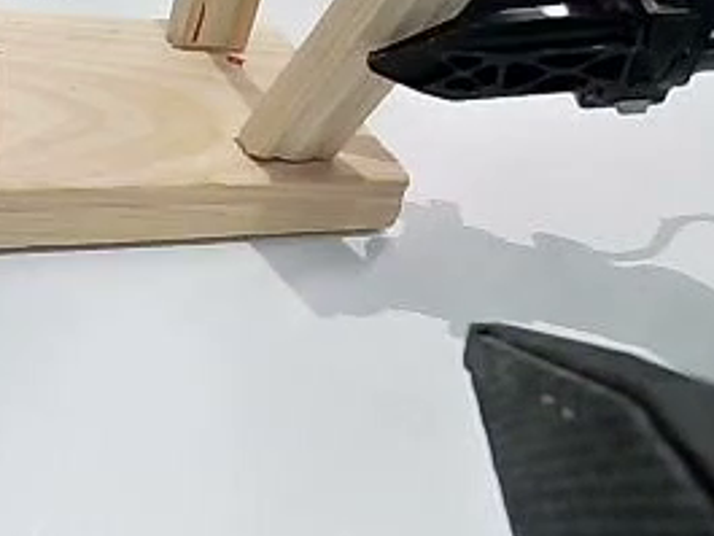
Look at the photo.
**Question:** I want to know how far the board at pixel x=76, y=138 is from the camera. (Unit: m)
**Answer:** 0.297 m

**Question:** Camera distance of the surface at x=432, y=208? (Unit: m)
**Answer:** 0.397 m

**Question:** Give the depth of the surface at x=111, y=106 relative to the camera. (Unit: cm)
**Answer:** 32.3 cm

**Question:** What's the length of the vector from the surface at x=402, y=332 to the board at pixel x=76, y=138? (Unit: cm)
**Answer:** 14.4 cm

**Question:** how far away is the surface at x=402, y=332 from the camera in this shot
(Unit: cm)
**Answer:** 32.0 cm

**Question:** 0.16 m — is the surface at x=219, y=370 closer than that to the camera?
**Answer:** no

